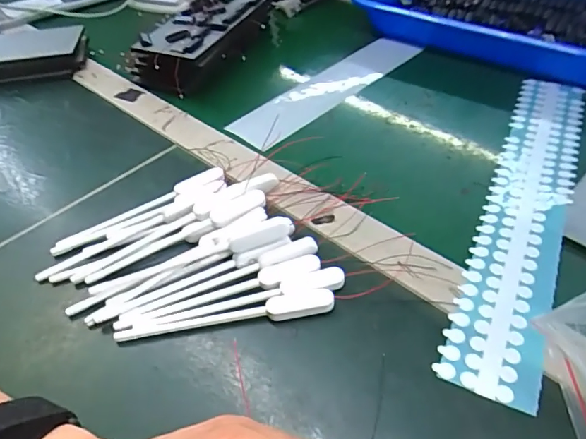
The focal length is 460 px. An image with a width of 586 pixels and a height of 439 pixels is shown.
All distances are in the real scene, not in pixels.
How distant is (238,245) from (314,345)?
3.45 inches

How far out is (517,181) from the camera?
396 mm

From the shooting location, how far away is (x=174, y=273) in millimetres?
333

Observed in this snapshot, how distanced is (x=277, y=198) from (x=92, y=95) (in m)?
0.293

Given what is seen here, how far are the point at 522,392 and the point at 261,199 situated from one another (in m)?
0.214

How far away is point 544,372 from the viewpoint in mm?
277

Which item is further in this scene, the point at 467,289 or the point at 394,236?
the point at 394,236

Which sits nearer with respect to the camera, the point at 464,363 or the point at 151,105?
the point at 464,363

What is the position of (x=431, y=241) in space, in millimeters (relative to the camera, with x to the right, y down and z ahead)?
(107, 17, 358)

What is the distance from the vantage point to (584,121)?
45.9 cm

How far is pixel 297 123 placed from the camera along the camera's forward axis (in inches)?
18.68

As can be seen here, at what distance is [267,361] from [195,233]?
0.113 metres

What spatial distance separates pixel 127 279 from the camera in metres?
0.327

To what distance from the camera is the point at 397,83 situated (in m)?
0.527

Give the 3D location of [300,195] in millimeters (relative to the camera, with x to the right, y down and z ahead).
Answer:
(6, -20, 386)

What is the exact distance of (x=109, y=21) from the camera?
0.682 meters

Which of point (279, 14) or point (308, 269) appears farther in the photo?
point (279, 14)

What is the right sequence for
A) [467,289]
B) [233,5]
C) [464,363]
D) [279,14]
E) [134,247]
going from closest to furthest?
[464,363], [467,289], [134,247], [233,5], [279,14]

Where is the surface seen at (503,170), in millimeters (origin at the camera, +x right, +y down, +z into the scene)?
(185, -43, 409)

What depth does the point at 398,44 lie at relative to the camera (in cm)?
58.2

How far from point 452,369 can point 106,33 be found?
625 mm

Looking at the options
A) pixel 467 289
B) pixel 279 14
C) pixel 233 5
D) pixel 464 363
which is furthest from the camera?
pixel 279 14

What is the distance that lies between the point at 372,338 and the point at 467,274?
0.088 meters
